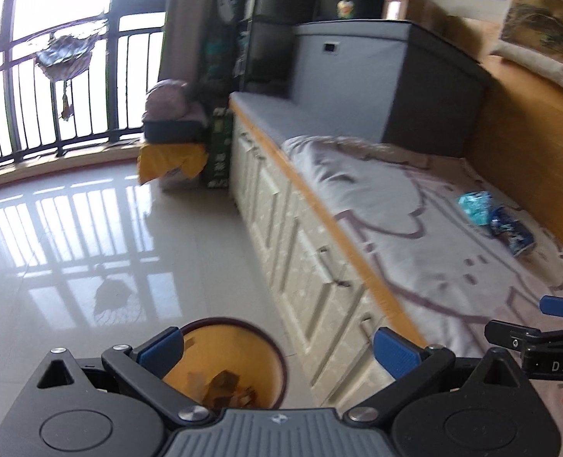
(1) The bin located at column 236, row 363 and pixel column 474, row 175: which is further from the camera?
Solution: pixel column 474, row 175
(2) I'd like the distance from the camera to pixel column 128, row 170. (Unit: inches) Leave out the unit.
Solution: 63.6
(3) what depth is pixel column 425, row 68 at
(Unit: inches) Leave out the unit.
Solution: 21.6
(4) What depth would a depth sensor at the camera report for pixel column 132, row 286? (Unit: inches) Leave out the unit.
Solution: 35.3
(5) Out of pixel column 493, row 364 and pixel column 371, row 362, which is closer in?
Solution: pixel column 493, row 364
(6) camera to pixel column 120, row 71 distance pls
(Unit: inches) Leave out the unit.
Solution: 56.5
